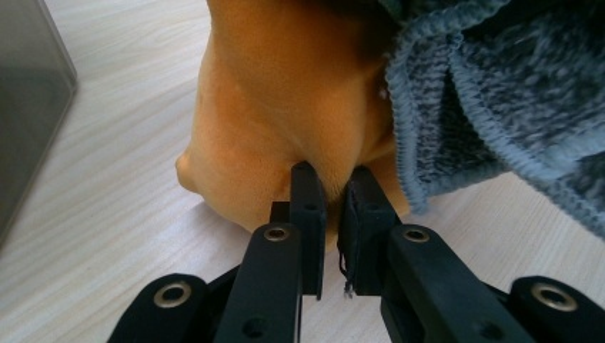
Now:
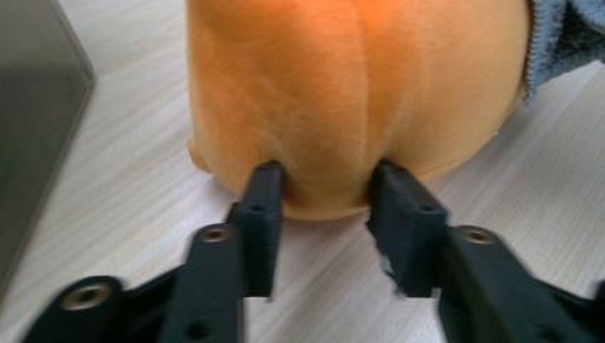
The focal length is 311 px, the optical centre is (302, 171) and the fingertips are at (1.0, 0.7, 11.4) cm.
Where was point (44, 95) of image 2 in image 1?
[27, 99]
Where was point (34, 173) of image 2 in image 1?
[12, 178]
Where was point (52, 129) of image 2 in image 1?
[32, 133]
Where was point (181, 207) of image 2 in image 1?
[159, 220]
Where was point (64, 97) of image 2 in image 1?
[46, 101]
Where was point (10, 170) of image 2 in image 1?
out of view
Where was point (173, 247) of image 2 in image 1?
[150, 258]
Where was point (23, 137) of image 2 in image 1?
[3, 142]
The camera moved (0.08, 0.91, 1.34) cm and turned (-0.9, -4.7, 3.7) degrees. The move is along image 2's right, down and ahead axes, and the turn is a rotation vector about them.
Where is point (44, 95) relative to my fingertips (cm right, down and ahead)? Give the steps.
In image 1: (27, 99)
Lens distortion: small
With the camera's turn undone = (27, 99) rotated by (0.9, 4.7, -3.7) degrees = (65, 115)
Shift in x = 65 - 44 = 21 px
Pixels from centre = 65 - 302 = -237 px
Depth = (focal length * move right - pixels from centre * move ahead) / shift = (311 * 0.08 - (-237) * 1.34) / 21 = (24.88 - (-317.58)) / 21 = 342.46 / 21 = 16.3 cm
Right of the camera ~ -13.7 cm
Down from the camera ~ -4.1 cm
Offset = (right, down, depth) - fingertips = (-13.7, -4.1, 16.3) - (1.0, 0.7, 11.4) = (-14.7, -4.8, 4.9) cm
Would the fingertips close on that exact spot? no
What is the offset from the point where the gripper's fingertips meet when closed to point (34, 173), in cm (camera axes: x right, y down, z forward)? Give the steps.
In image 1: (12, 178)
Lens distortion: small
With the camera's turn undone = (12, 178) rotated by (0.9, 4.7, -3.7) degrees = (57, 189)
Shift in x = 57 - 34 = 23 px
Pixels from centre = 57 - 302 = -245 px
Depth = (focal length * move right - pixels from centre * move ahead) / shift = (311 * 0.08 - (-245) * 1.34) / 23 = (24.88 - (-328.3)) / 23 = 353.18 / 23 = 15.4 cm
Right of the camera = (x - centre x) * depth / focal length = (34 - 302) * 15.4 / 311 = -13.3 cm
Down from the camera = (y - centre y) * depth / focal length = (173 - 171) * 15.4 / 311 = 0.1 cm
Offset = (right, down, depth) - fingertips = (-13.3, 0.1, 15.4) - (1.0, 0.7, 11.4) = (-14.3, -0.6, 4.0) cm
Would the fingertips close on that exact spot? no
